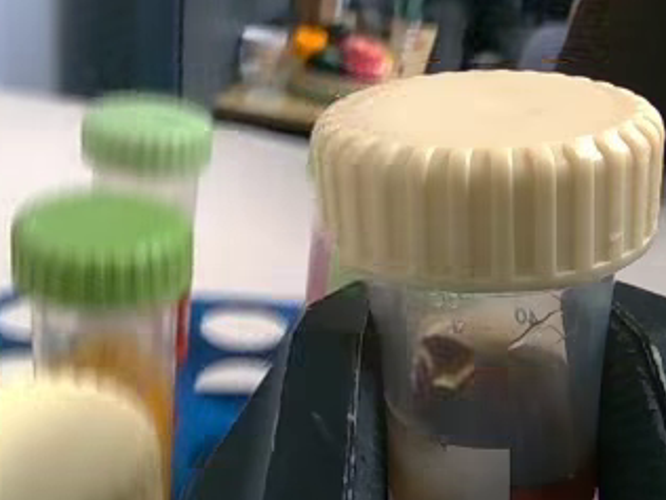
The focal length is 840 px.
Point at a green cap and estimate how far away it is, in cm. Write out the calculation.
Position in the image: (91, 247)
Edge pixels: (11, 250), (190, 250)
Size in the image = 190 − 11 = 179 px
Real size ≈ 3.3 cm
Distance = focal length × real size ÷ size in the image = 840 × 3.3 ÷ 179 = 15.5 cm
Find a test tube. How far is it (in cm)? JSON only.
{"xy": [11, 496], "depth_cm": 9.8}
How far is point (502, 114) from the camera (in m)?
0.07
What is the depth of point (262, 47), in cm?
126.6
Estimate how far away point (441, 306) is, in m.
0.07
